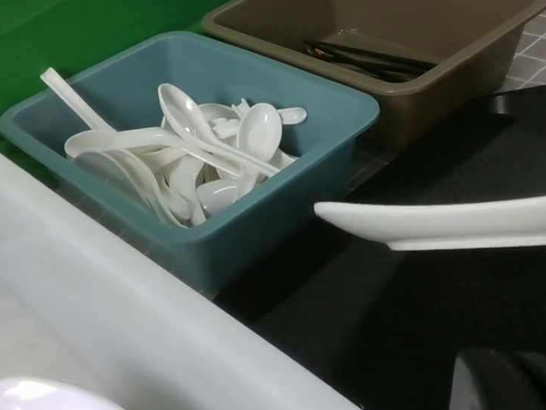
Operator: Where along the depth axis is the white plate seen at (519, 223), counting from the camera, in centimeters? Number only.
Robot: 34
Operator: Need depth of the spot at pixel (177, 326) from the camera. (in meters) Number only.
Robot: 0.33
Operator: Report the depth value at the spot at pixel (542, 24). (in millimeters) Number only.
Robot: 788
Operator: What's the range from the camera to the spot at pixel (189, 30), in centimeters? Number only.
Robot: 76
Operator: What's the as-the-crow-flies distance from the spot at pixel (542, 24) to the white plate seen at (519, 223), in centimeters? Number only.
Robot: 53
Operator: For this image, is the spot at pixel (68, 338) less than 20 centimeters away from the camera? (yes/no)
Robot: No
